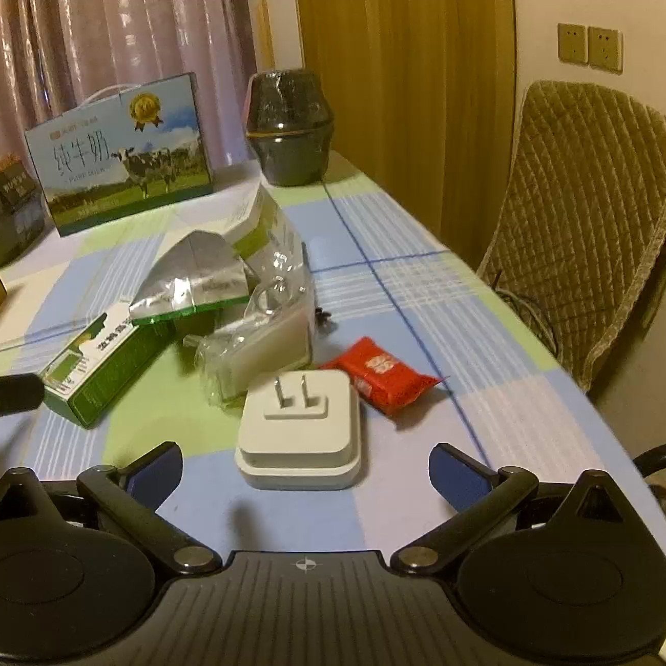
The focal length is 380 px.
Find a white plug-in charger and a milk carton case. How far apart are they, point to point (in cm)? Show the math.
White plug-in charger: at (299, 433), depth ≈ 18.3 cm
Milk carton case: at (125, 153), depth ≈ 46.7 cm
Offset across the image ≈ 42.8 cm
Depth offset = 46.7 − 18.3 = 28.4 cm
Total distance = √(offset across the image² + depth offset²) = √(42.8² + 28.4²) = 51.4 cm
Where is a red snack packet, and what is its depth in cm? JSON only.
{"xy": [384, 380], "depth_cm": 21.0}
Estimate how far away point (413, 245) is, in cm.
36.7
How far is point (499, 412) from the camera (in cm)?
21.0
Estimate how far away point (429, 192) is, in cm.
79.3
